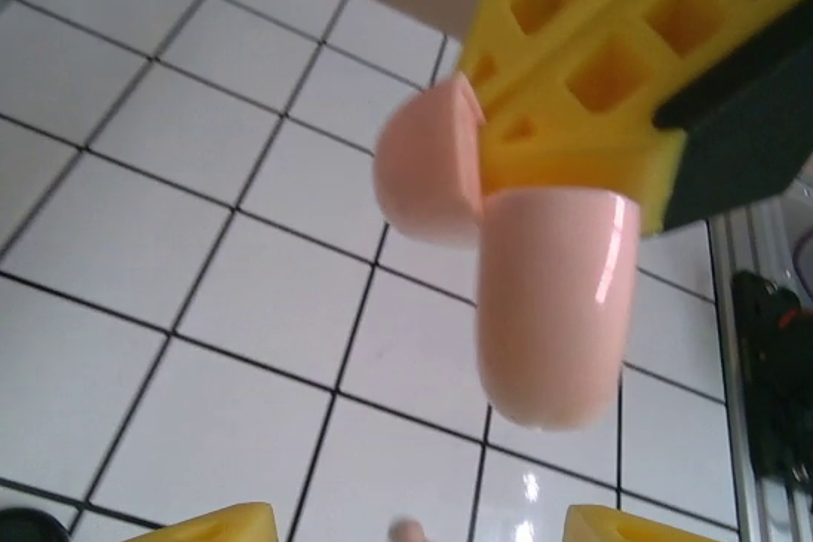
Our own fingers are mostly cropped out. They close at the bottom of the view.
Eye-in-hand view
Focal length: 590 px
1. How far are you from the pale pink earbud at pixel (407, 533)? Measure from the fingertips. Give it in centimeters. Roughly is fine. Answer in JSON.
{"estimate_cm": 25}
